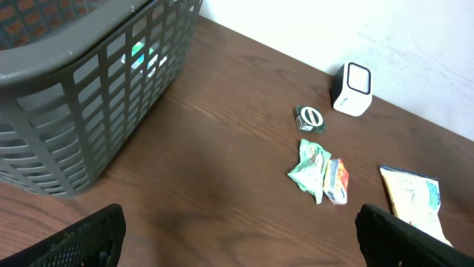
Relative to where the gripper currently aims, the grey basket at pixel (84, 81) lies 11.4 cm left and 2.9 cm up.
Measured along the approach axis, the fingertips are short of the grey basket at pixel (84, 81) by 10.5 cm.
